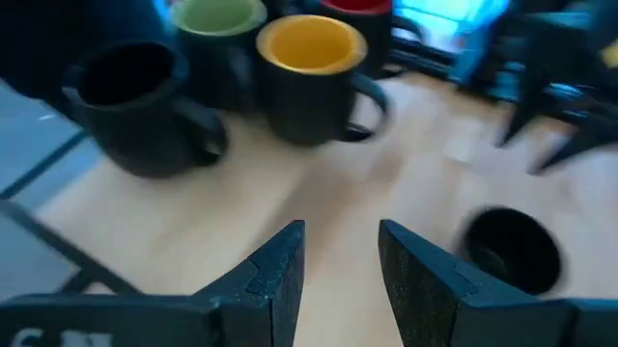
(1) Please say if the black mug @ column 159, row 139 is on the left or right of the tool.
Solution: left
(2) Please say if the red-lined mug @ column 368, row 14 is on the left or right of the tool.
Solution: right
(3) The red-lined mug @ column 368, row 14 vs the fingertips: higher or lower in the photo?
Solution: higher
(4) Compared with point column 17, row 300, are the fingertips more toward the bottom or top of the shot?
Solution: top
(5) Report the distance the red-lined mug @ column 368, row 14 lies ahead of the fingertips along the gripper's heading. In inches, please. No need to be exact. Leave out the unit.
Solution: 10
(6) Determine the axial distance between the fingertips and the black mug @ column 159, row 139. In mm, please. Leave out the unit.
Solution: 153
